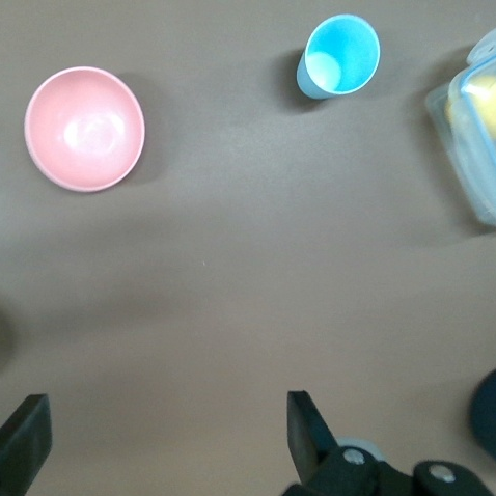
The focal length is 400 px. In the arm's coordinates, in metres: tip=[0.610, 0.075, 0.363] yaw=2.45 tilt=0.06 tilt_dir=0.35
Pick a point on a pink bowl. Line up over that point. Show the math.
Pink bowl: pixel (85, 129)
Going straight down, the gripper lands at: (194, 249)
Error right in the picture ≈ -0.131 m
Error up in the picture ≈ 0.153 m
Picture right, in the arm's axes = (cos(yaw), sin(yaw)) = (cos(2.45), sin(2.45)) = (-0.770, 0.638)
Picture up, in the arm's axes = (-sin(yaw), cos(yaw)) = (-0.638, -0.770)
Move = error right * picture right + error up * picture up = -0.131 * (-0.770, 0.638) + 0.153 * (-0.638, -0.770) = (0.003, -0.201) m
Target = tip + move = (0.610, 0.075) + (0.003, -0.201) = (0.613, -0.126) m
Distance to move = sqrt(0.003^2 + (-0.201)^2) = 0.201 m
Lined up before moving (within 0.02 m)? 0.201 >= 0.02, so no
